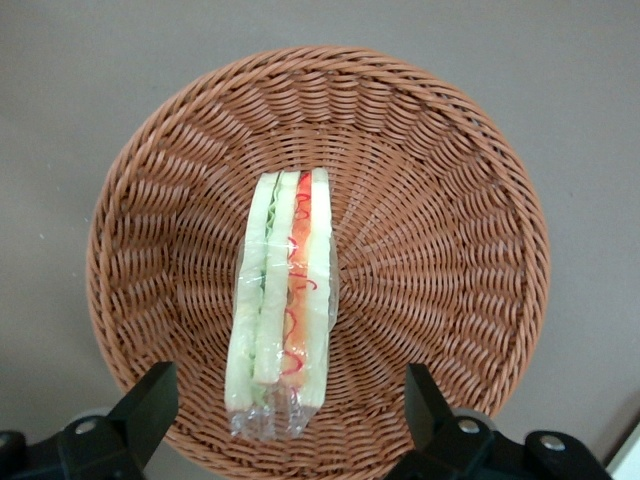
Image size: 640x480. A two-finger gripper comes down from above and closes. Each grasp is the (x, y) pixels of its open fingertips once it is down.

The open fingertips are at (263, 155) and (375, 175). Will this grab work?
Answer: No

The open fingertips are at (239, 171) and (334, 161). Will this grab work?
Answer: No

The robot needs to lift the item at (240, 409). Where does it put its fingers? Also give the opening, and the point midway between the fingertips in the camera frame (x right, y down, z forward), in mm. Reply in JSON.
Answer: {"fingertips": [[222, 297], [341, 293]], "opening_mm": 64, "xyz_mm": [-22, 27, 206]}

